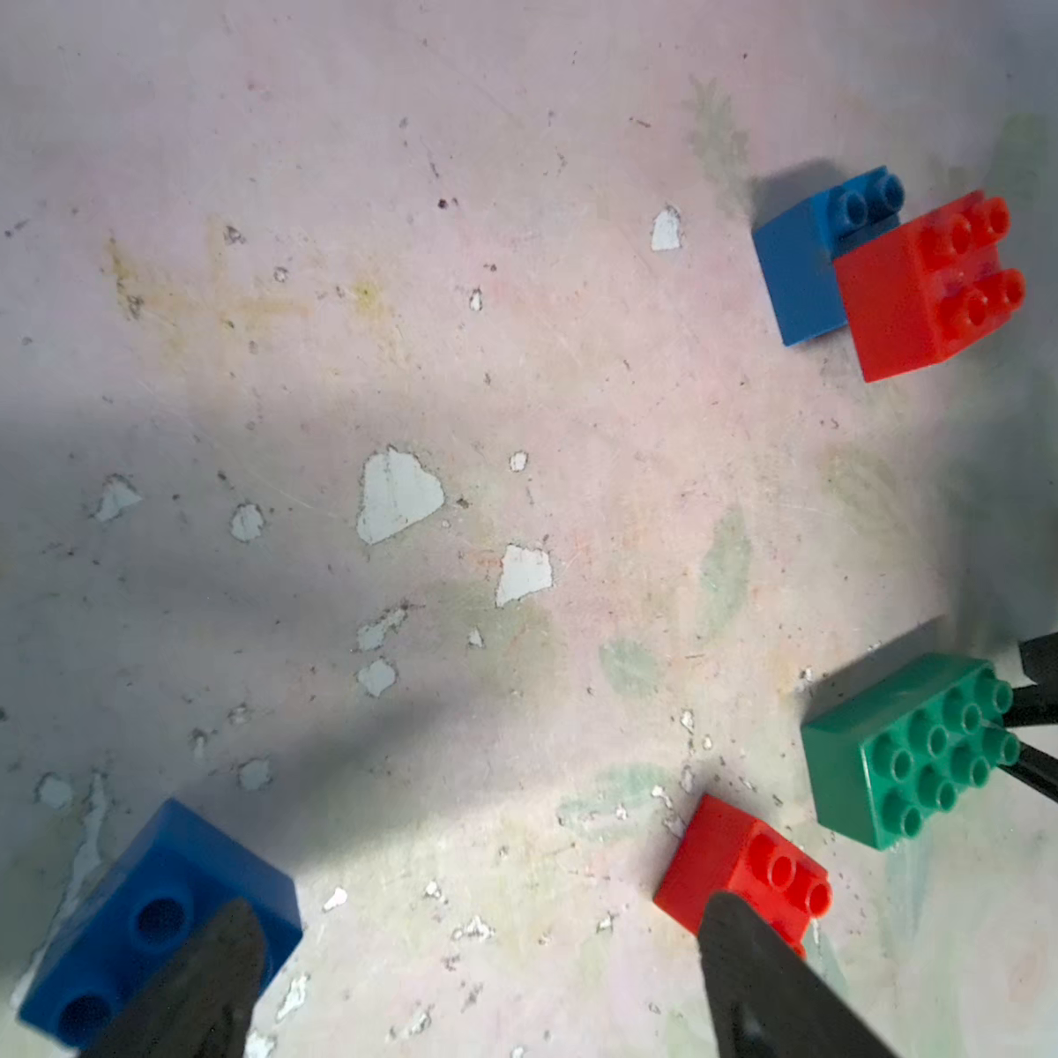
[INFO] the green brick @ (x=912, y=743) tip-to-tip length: 6.8 cm
